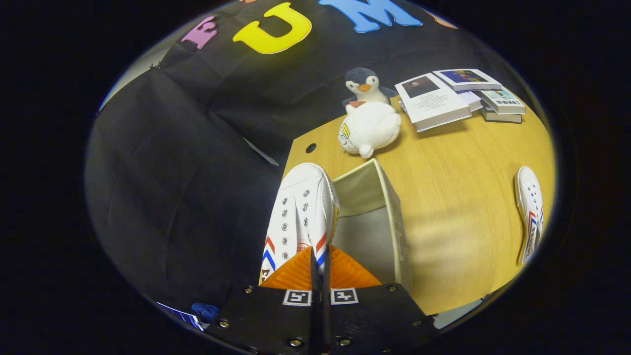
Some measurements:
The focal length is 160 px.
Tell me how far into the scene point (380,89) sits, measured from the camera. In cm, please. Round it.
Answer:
That's 40 centimetres.
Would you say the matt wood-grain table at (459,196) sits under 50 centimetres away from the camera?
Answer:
Yes.
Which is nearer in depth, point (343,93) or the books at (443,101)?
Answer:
The books at (443,101), I think.
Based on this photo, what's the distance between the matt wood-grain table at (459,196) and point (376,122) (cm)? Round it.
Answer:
Best guess: 28 centimetres.
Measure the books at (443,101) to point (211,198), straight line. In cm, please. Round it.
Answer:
It's about 110 centimetres.
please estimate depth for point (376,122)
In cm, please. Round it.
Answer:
Approximately 37 centimetres.
